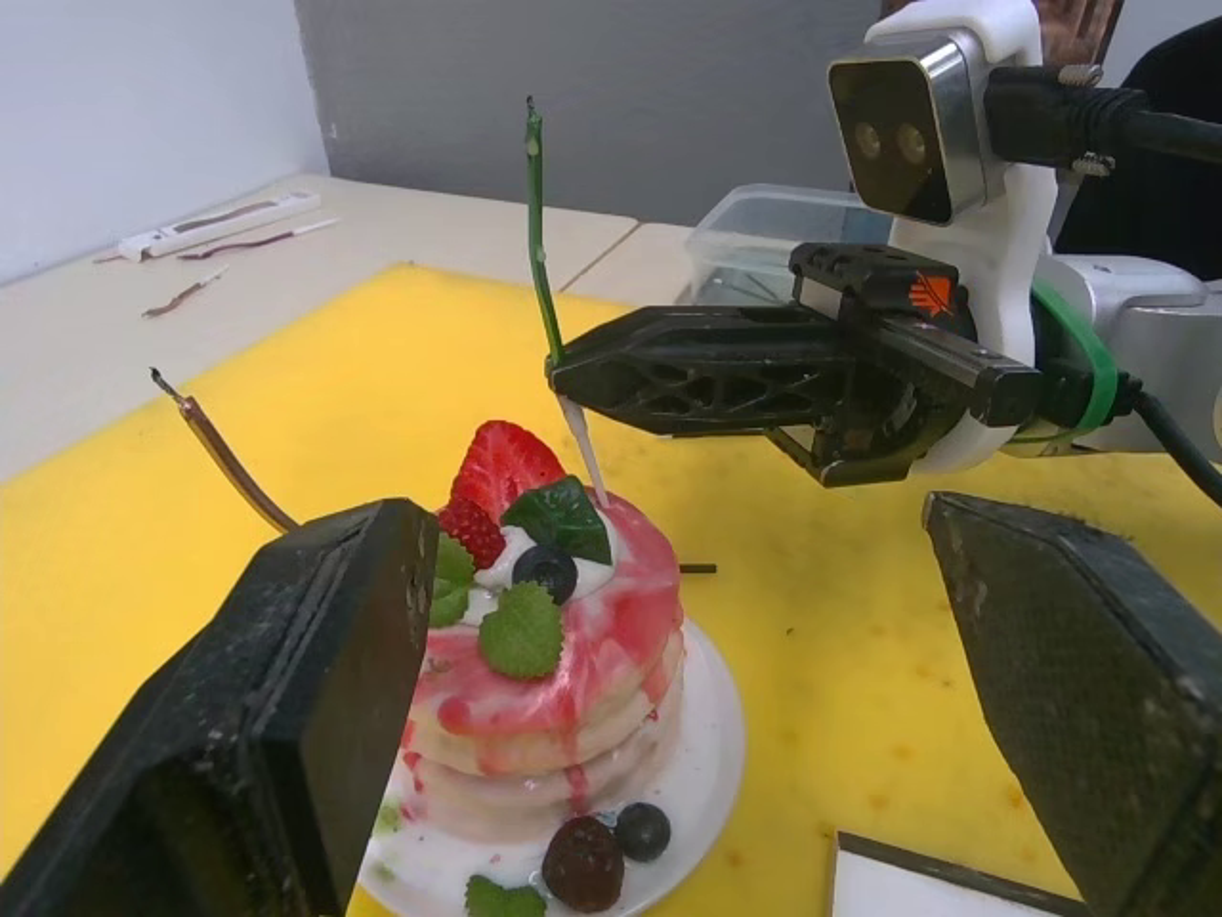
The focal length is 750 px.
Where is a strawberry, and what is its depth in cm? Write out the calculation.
Position in the image: (464, 520)
Opposite edges: (449, 503), (495, 557)
Apparent size = √((495 − 449)² + (557 − 503)²) = 71 px
True size ≈ 1.6 cm
Depth = focal length × true size / apparent size = 750 × 1.6 / 71 = 16.9 cm
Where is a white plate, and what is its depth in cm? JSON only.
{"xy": [417, 868], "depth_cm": 17.5}
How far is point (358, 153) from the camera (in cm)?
84.7
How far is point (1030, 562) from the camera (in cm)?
7.6
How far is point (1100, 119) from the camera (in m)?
0.14
